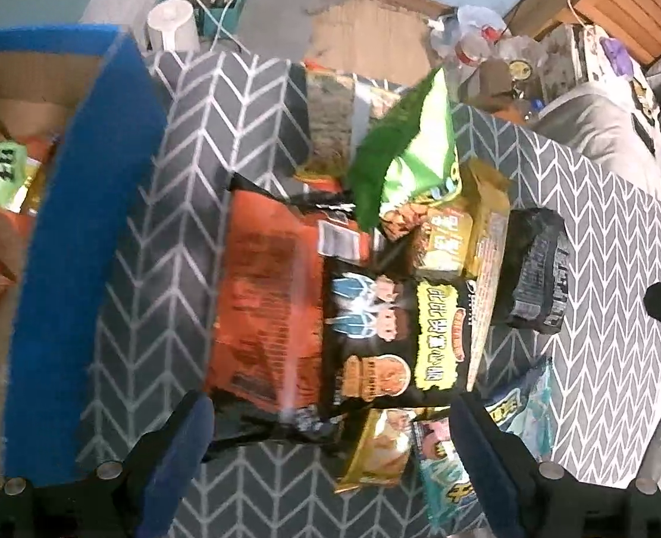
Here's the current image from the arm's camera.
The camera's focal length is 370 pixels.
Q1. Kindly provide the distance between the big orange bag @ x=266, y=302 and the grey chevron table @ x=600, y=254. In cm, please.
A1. Straight line: 34.9 centimetres.

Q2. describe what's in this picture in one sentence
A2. A pile of colourful snack packets sits on a grey and white patterned cloth between two dark gripper fingers, with an open box to the left and clutter behind.

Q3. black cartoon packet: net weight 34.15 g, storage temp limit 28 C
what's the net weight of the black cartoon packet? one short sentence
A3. The black cartoon packet's net weight is 34.15 g.

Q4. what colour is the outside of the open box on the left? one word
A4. Blue

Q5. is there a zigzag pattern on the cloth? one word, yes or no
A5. Yes

